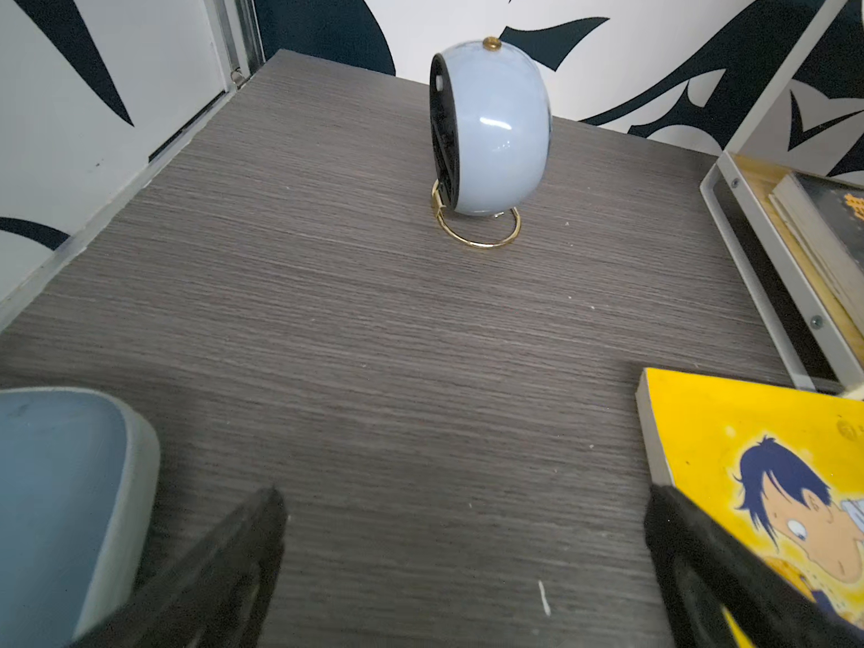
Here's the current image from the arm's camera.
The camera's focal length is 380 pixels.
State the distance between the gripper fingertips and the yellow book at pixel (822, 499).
about 188 millimetres
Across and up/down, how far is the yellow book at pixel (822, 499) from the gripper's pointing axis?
right 167 millimetres, down 69 millimetres
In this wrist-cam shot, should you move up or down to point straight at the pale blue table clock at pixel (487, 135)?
up
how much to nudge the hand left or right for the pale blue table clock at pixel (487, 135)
right 15 millimetres
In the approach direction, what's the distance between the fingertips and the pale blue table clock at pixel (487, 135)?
about 139 millimetres
